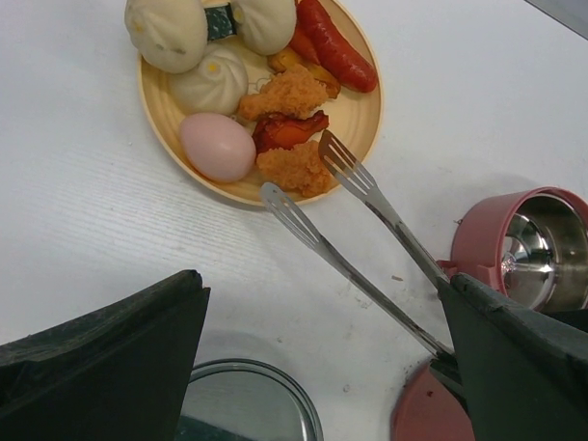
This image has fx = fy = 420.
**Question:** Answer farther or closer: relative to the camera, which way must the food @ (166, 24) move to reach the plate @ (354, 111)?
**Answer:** Farther

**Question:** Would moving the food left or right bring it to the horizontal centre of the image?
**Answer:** Right

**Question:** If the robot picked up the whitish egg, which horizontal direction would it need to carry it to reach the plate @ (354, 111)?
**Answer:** Right

